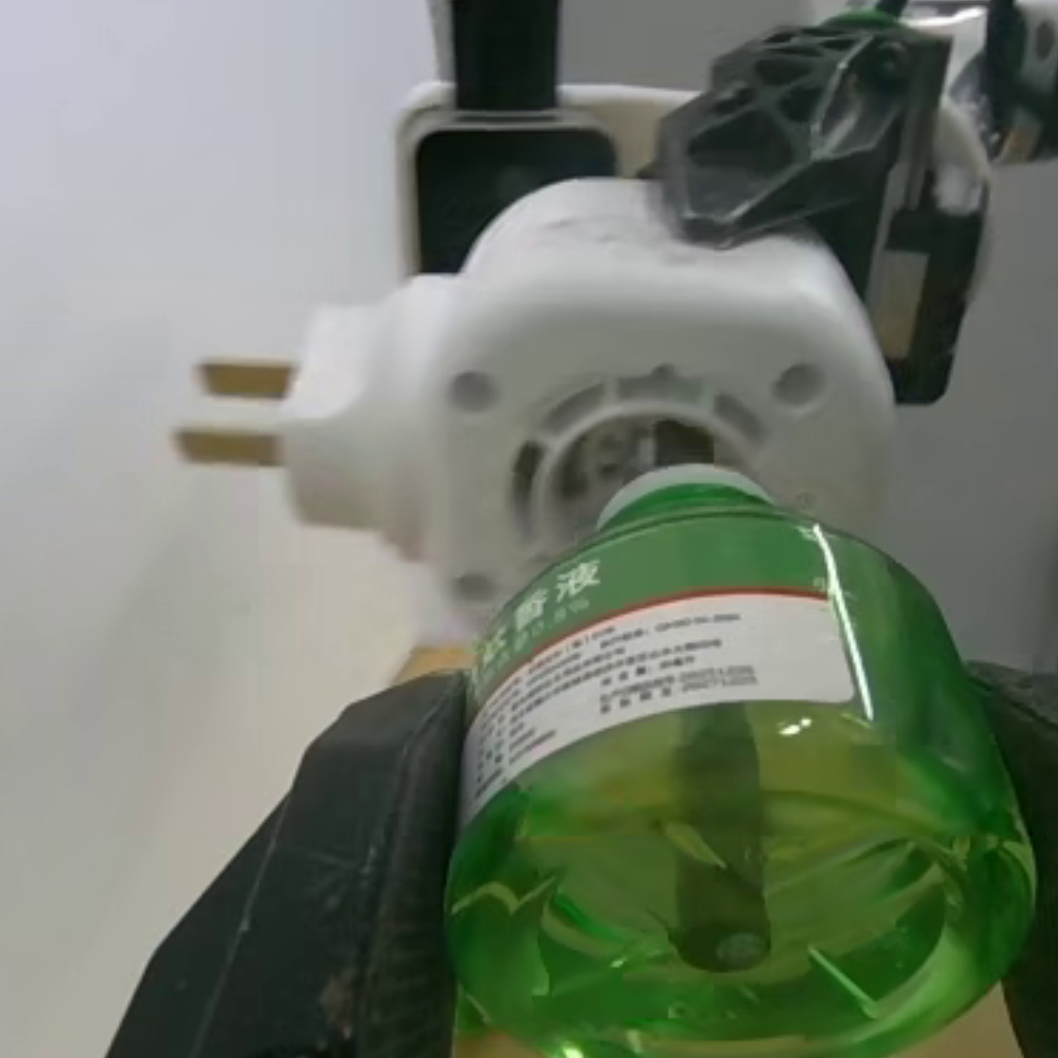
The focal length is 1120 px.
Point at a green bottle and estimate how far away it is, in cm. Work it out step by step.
Location: (746, 857)
Edges: (467, 751), (1018, 815)
Apparent size = sqrt((1018 - 467)**2 + (815 - 751)**2) = 555 px
True size ~ 3.8 cm
Depth = focal length * true size / apparent size = 1120 * 3.8 / 555 = 7.7 cm
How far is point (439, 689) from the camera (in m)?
0.087
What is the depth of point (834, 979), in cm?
8.3
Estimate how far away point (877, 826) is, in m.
0.073
